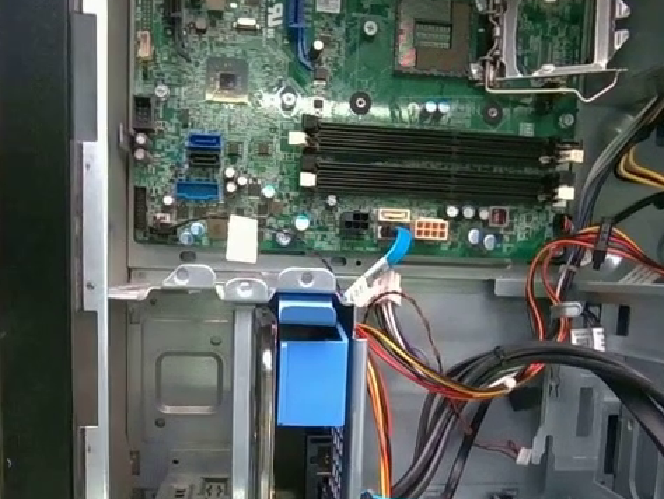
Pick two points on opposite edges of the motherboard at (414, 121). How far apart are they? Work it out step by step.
Real size ≈ 24.8 cm
Opposite edges: (130, 115), (574, 125)
Size in pixels = √((574 - 130)² + (125 - 115)²) = 444 px
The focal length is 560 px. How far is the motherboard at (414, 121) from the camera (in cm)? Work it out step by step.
Depth = focal length × real size / size in pixels = 560 × 24.8 / 444 = 31.3 cm
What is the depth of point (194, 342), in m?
0.322
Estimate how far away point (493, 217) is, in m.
0.313
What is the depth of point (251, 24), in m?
0.292
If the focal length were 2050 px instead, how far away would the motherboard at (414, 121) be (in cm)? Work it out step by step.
Depth = focal length × real size / size in pixels = 2050 × 24.8 / 444 = 114.5 cm
